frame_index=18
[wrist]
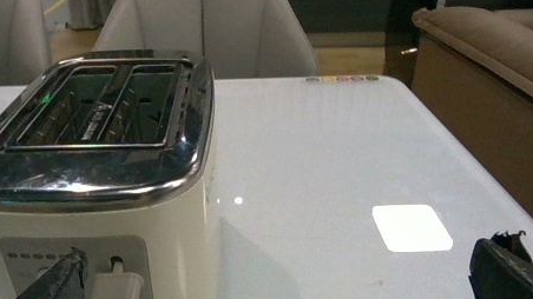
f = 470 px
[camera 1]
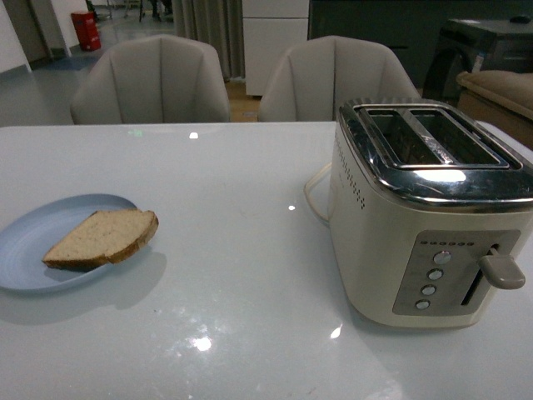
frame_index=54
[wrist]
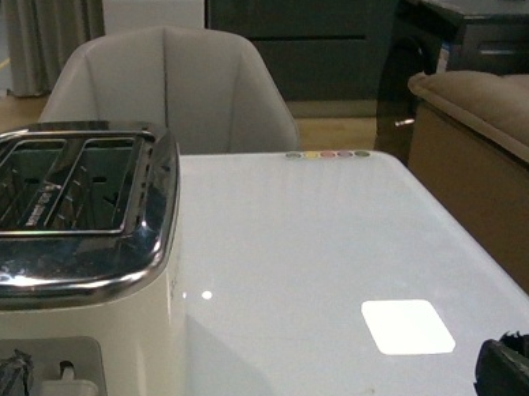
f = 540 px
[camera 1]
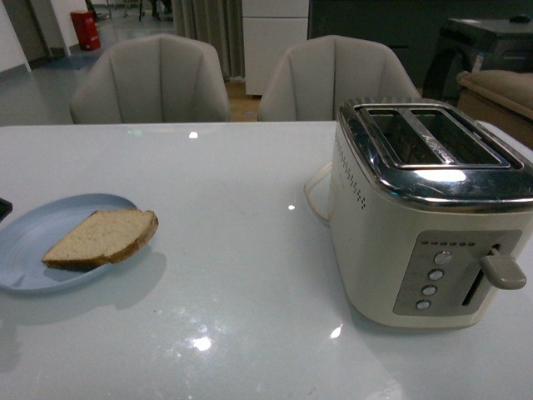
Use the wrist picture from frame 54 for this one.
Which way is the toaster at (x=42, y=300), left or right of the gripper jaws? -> left
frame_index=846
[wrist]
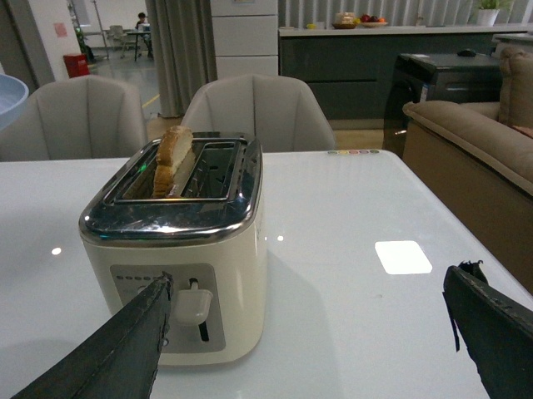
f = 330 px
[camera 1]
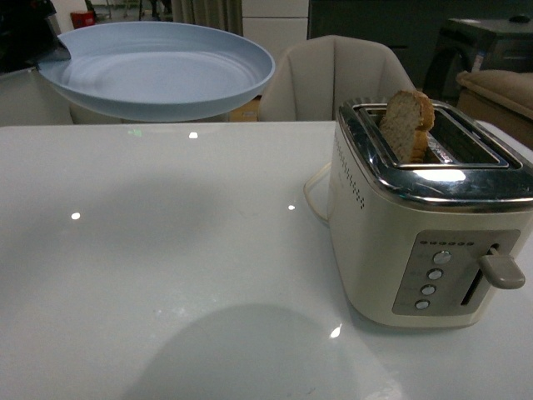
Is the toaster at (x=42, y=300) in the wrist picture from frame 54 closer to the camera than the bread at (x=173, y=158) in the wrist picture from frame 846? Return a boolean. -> True
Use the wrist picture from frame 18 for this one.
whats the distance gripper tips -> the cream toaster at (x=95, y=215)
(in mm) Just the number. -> 167
